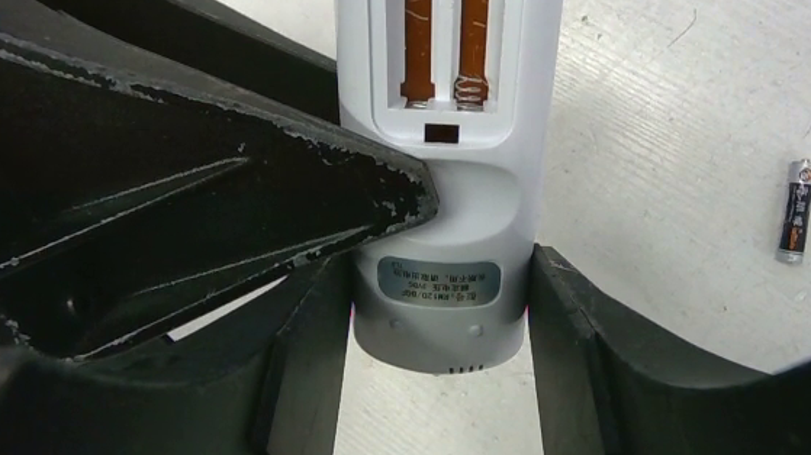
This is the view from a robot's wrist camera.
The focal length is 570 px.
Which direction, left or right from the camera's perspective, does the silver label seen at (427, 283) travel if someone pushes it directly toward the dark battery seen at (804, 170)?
Right.
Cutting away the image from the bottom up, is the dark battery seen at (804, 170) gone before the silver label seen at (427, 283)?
No.
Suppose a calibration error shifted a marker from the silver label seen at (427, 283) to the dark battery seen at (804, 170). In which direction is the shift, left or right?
Right.
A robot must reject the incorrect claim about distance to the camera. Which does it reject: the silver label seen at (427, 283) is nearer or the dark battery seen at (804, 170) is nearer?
The dark battery is nearer.
